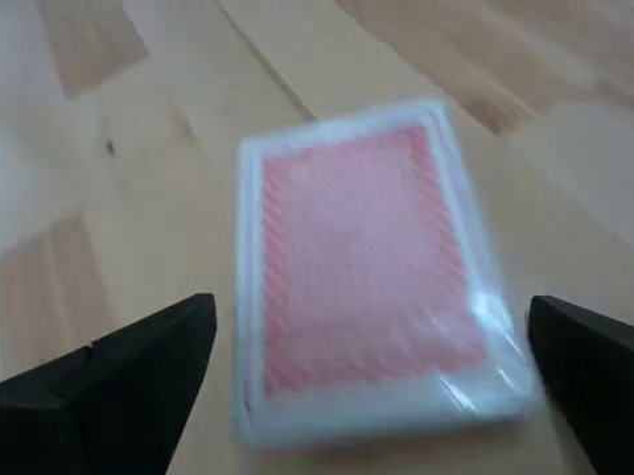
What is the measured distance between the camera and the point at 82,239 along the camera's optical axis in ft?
0.487

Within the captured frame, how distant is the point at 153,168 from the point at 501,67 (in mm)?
126

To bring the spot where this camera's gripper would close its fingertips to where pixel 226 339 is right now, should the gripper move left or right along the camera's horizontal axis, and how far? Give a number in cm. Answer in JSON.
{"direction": "left", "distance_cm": 4.0}

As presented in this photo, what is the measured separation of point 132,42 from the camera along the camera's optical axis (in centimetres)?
20.1

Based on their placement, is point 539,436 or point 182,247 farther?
point 182,247

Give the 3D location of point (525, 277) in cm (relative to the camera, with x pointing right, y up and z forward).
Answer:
(5.3, -1.0, 10.7)

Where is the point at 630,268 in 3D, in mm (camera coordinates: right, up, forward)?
(77, -8, 102)

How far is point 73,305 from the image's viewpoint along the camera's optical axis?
0.135m

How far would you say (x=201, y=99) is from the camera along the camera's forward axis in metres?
0.170

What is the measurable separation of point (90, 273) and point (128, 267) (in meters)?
0.013

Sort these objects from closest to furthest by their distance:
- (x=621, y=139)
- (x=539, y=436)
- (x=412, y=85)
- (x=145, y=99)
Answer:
(x=539, y=436) → (x=621, y=139) → (x=412, y=85) → (x=145, y=99)

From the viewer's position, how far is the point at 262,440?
4.04 inches

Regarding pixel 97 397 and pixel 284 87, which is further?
pixel 284 87

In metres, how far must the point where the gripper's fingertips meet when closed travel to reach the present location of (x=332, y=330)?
0.013

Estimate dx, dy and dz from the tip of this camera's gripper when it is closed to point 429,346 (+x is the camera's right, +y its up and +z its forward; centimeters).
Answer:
(1.2, -0.8, -0.5)

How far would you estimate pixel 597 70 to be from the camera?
13.3 centimetres

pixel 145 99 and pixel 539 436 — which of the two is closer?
pixel 539 436

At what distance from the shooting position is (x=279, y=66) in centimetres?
16.9

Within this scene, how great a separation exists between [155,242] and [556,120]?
13.1cm

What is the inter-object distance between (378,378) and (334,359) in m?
0.012

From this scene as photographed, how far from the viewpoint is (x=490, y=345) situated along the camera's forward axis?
10.0 cm

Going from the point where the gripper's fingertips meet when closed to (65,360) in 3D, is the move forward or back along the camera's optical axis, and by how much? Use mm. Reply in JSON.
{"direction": "back", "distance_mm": 37}

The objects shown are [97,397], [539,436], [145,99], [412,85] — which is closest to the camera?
[97,397]

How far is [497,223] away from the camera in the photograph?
0.380 feet

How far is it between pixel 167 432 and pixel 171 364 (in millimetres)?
13

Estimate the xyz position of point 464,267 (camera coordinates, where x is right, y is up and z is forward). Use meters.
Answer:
(0.039, -0.008, 0.112)

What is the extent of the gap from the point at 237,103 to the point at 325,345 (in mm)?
100
